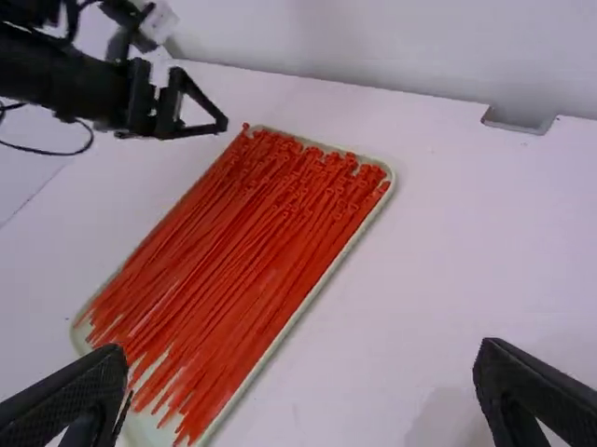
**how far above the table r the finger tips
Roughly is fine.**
~0.22 m.

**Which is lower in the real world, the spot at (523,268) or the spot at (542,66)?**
The spot at (523,268).

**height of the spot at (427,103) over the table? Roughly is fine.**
~0.00 m.

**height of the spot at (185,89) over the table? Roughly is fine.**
~0.17 m.

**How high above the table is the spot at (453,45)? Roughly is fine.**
~0.05 m.

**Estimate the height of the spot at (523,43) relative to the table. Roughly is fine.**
~0.06 m.

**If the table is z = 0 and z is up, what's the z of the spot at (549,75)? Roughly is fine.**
~0.03 m.

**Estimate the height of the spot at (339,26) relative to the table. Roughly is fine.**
~0.07 m.

